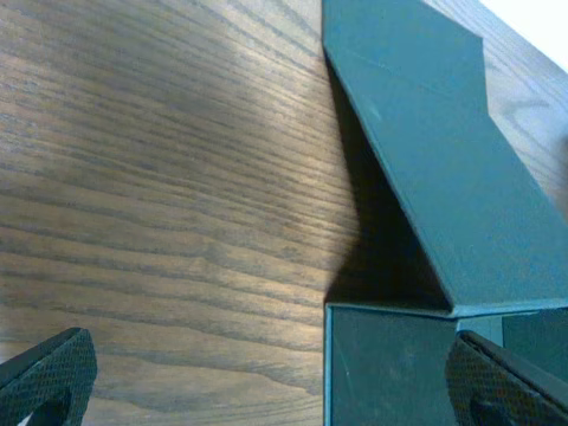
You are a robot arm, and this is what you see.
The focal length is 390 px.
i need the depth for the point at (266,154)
21.6 cm.

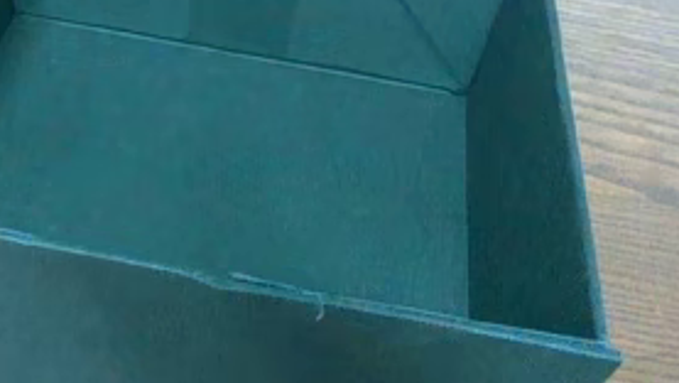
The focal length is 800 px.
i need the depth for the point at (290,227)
27.8 cm.

